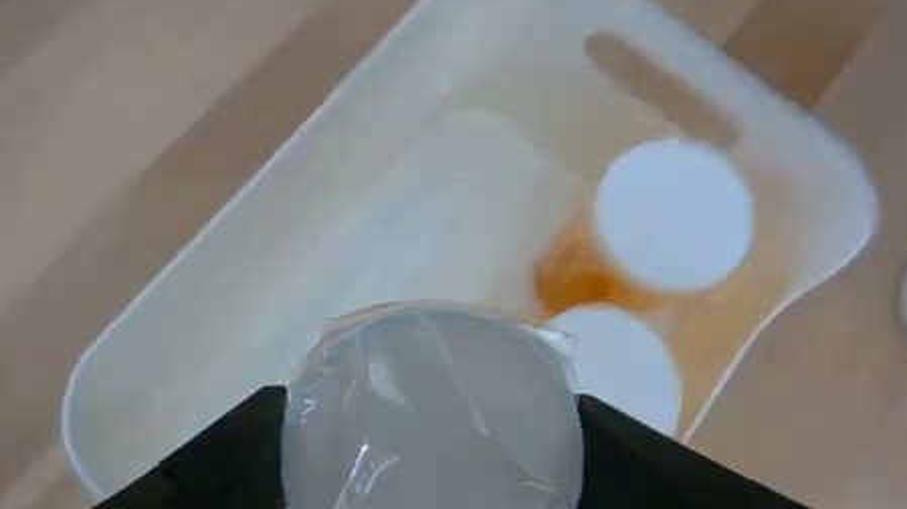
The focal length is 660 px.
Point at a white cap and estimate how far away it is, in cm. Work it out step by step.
Location: (675, 198)
Edge pixels: (594, 216), (752, 216)
Size in pixels = 752 - 594 = 158 px
True size ≈ 4.4 cm
Distance from the camera = focal length · true size / size in pixels = 660 · 4.4 / 158 = 18.4 cm
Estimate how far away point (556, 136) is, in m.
0.251
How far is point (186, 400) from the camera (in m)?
0.225
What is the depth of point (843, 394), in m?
0.251
